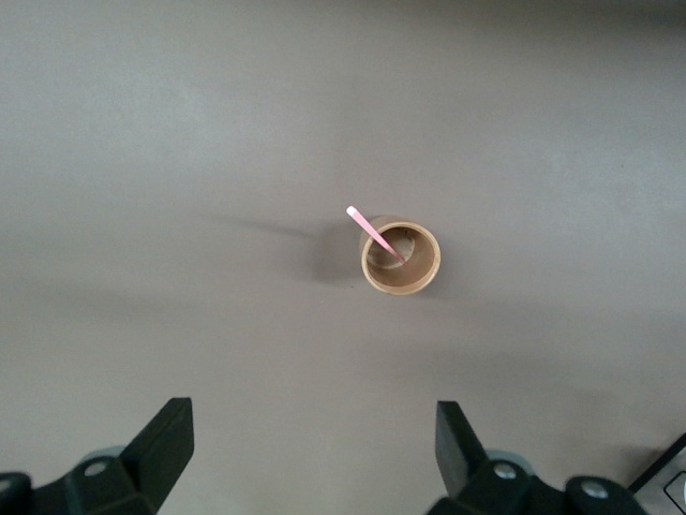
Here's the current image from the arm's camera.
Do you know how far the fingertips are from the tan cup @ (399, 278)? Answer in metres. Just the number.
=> 0.349
